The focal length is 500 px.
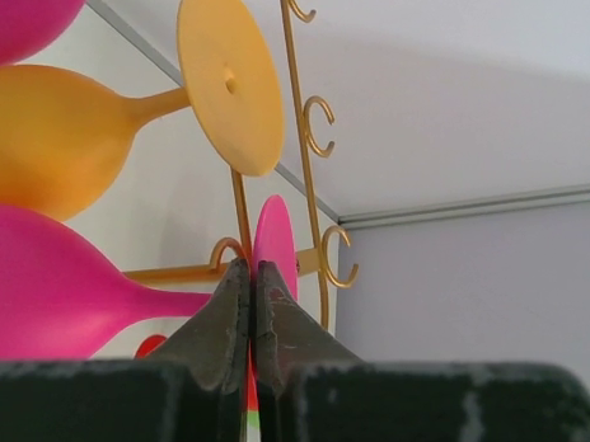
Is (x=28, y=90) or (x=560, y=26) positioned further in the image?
(x=560, y=26)

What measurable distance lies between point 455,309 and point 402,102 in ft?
1.556

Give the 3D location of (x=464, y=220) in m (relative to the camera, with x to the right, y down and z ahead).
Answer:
(0.359, -0.002, 1.075)

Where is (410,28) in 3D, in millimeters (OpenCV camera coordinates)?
(140, -236, 609)

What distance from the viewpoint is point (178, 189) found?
672 millimetres

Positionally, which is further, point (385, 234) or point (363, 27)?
point (385, 234)

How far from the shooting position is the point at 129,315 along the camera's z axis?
0.559 feet

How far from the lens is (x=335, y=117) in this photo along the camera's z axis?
79.5cm

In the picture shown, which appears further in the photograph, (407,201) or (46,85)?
(407,201)

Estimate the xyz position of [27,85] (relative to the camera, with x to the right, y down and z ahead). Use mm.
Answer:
(-110, -56, 194)

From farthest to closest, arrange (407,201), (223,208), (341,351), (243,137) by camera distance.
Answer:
(407,201)
(223,208)
(243,137)
(341,351)

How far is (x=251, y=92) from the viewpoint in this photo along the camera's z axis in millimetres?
195

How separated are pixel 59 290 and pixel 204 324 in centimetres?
9.1

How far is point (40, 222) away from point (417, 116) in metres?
0.690

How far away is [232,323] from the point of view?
9.4 centimetres

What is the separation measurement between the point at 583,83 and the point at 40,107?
0.713m

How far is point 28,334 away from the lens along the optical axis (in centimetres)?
15.8

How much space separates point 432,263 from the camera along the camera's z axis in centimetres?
107.5

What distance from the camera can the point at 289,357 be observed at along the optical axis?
0.078m

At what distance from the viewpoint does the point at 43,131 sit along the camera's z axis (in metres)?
0.190

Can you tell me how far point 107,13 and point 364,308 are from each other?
2.570 feet

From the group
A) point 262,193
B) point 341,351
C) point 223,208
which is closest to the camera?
point 341,351

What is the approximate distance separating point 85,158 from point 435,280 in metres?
0.954
